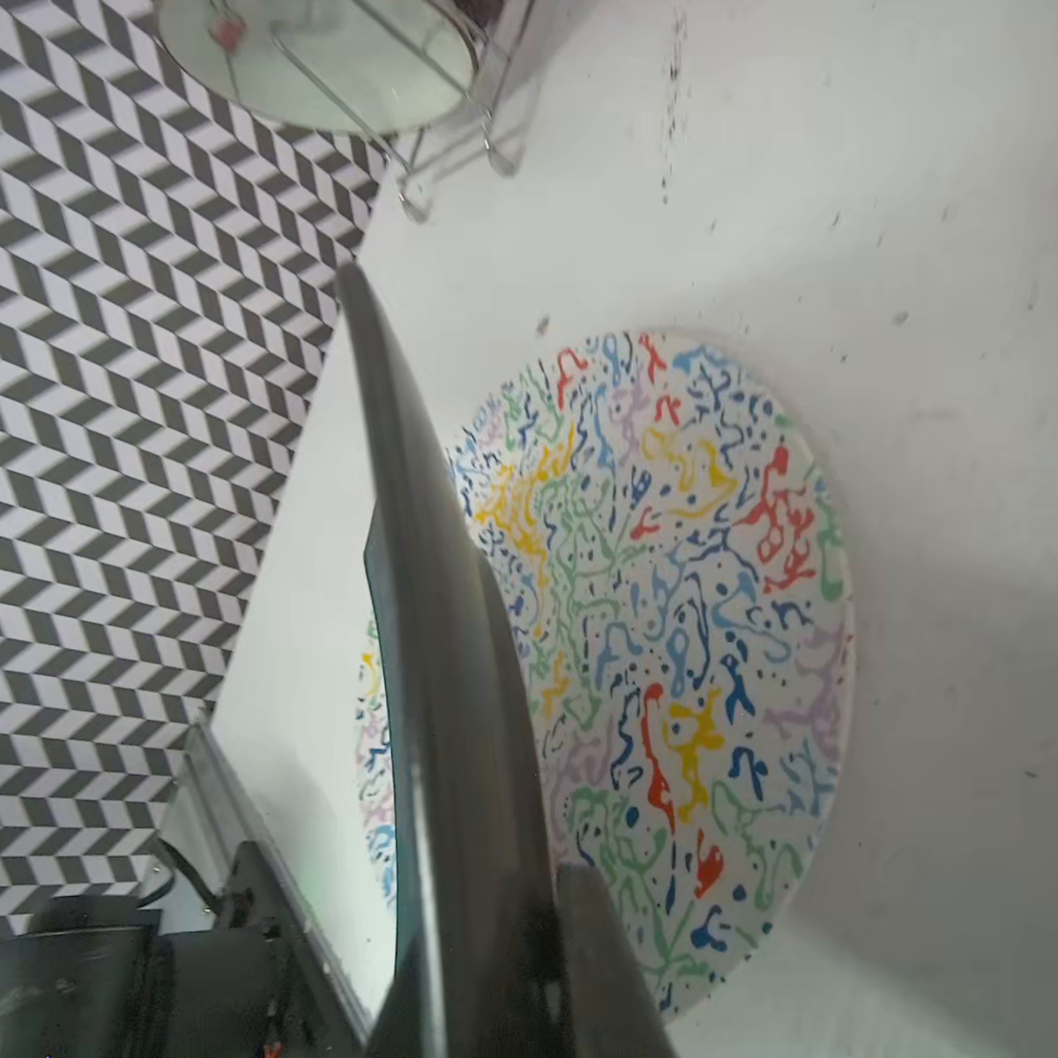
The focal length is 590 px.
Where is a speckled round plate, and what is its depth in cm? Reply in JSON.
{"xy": [669, 640], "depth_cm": 19.0}
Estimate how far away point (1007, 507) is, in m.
0.140
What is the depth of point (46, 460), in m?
0.488
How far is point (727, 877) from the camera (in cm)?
16.2
